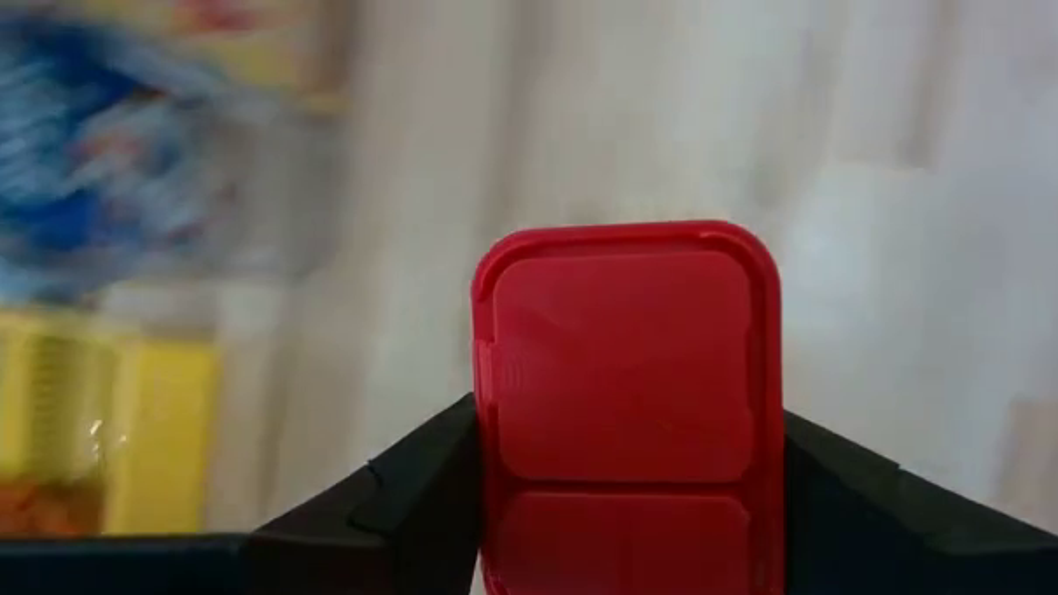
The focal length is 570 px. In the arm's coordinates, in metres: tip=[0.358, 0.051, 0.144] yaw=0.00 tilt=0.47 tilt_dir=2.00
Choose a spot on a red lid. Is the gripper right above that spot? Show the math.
Red lid: pixel (626, 312)
Where the gripper would land: (617, 419)
Offset right in the picture ≈ 0.005 m
Offset up in the picture ≈ 0.018 m
Picture right, in the arm's axes = (cos(yaw), sin(yaw)) = (cos(0.00), sin(0.00)) = (1.000, 0.000)
Picture up, in the arm's axes = (-sin(yaw), cos(yaw)) = (0.000, 1.000)
Move = offset right × picture right + offset up × picture up = 0.005 × (1.000, 0.000) + 0.018 × (0.000, 1.000) = (0.005, 0.018) m
New position = tip + move = (0.358, 0.051) + (0.005, 0.018) = (0.363, 0.069) m
Length of the move = √(0.005² + 0.018²) = 0.019 m
Lined up (within 0.02 m)? 0.019 < 0.02, so yes
